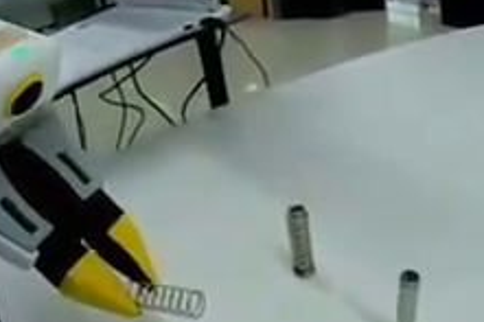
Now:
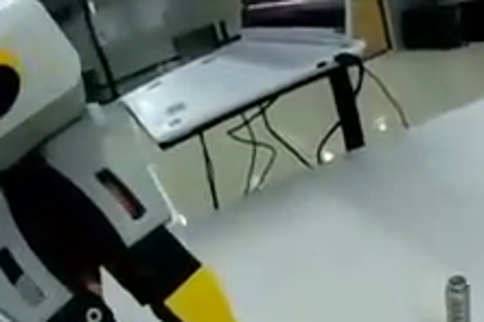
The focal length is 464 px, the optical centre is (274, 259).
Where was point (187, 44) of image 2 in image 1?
[64, 11]
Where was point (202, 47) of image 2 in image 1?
[78, 13]
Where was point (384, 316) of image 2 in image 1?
[238, 248]
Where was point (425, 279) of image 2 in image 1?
[277, 216]
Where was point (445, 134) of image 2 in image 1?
[305, 93]
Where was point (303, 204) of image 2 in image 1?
[168, 157]
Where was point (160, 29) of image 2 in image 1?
out of view
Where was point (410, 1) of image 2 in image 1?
out of view
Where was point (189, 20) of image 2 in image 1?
out of view
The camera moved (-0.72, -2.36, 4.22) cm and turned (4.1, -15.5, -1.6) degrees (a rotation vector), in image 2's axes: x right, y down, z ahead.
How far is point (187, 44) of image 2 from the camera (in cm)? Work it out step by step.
In image 1: (64, 11)
Lens distortion: too large to triangulate
Depth ≈ 523.1 cm
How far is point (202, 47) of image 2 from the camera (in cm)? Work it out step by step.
In image 1: (78, 13)
Lens distortion: too large to triangulate
Depth ≈ 527.6 cm
